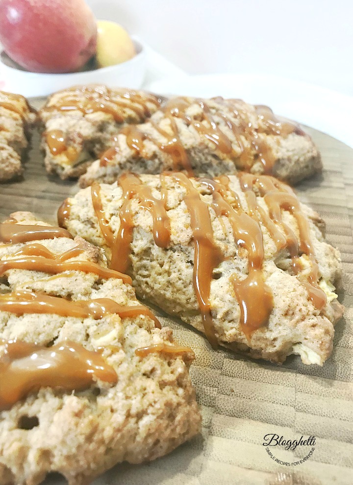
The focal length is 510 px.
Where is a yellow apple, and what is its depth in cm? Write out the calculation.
Location: (113, 44)
Endpoints: (106, 20), (118, 63)
Apparent span = √((118 - 106)² + (63 - 20)²) = 45 px
True span ≈ 5.5 cm
Depth = focal length × true span / apparent span = 510 × 5.5 / 45 = 62.3 cm
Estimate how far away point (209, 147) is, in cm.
55.3
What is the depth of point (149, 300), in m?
0.458
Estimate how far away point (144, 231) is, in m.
0.436
